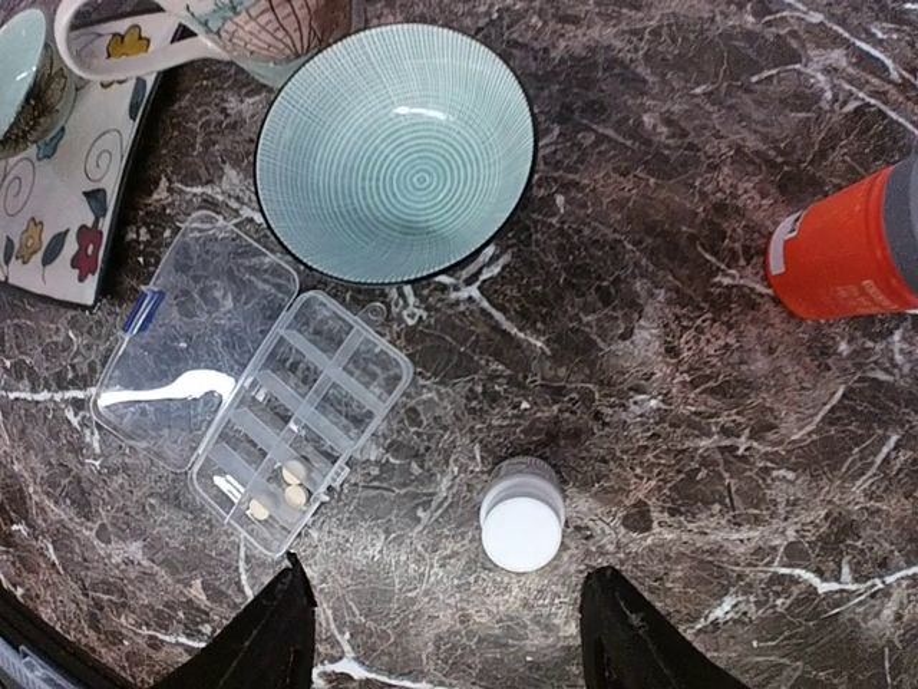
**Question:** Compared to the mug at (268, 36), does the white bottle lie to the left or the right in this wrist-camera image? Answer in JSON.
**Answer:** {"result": "right"}

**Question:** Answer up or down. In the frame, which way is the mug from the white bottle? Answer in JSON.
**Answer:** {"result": "up"}

